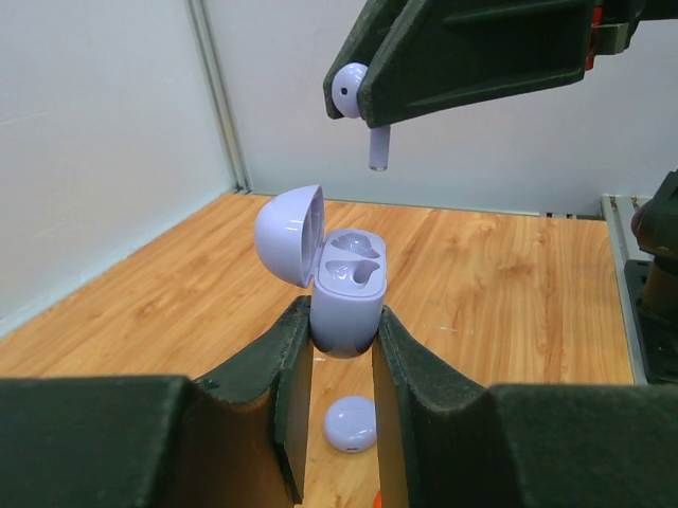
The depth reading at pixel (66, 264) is 62.6 cm.
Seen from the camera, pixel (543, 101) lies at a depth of 64.5 cm.
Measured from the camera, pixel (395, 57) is 11.4 cm away.
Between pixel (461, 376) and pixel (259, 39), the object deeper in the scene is pixel (259, 39).
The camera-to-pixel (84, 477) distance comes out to 2.9 cm.
